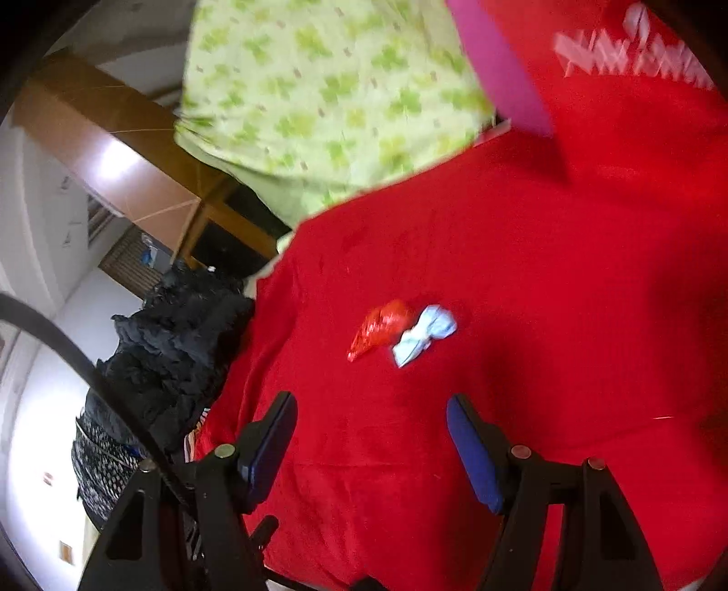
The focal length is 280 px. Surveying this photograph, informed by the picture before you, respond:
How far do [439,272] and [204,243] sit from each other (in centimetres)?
103.9

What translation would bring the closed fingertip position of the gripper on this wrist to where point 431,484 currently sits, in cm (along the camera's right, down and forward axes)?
(5.6, 11.4, 8.9)

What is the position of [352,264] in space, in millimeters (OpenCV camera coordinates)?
(-34, -115, 575)

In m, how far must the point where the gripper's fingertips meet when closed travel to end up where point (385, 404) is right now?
0.20

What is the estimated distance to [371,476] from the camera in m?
0.27

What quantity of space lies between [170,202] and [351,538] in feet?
3.92

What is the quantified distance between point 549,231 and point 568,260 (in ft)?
0.17

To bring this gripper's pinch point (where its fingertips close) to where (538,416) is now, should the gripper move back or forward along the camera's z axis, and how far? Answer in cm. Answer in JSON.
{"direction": "forward", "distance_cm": 5.6}

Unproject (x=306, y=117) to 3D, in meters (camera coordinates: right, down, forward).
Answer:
(-0.204, -0.667, 0.726)

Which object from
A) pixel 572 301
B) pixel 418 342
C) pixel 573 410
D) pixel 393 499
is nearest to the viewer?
pixel 573 410

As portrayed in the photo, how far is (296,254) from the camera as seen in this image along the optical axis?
687 millimetres

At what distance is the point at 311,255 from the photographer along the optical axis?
2.187 ft

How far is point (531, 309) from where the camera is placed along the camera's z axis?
23.9 centimetres

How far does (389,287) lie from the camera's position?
43.4 cm

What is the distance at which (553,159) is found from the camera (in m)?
0.30

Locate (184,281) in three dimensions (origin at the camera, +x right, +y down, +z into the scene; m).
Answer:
(-0.748, -0.158, 0.945)

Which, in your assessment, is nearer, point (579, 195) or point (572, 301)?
point (572, 301)

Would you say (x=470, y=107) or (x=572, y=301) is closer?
(x=572, y=301)

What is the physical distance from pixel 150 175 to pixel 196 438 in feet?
3.16

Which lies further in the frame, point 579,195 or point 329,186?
point 329,186

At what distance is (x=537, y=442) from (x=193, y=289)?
110.2cm

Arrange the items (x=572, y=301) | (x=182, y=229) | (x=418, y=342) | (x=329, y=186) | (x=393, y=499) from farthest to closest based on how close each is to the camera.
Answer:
(x=182, y=229) > (x=329, y=186) > (x=418, y=342) > (x=393, y=499) > (x=572, y=301)

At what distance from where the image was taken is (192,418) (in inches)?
23.66

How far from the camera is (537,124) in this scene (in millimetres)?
330

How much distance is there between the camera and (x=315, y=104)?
69.2 cm

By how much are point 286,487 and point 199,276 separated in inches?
36.60

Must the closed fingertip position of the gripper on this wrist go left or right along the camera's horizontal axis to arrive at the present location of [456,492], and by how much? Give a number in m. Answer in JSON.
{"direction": "right", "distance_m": 0.074}
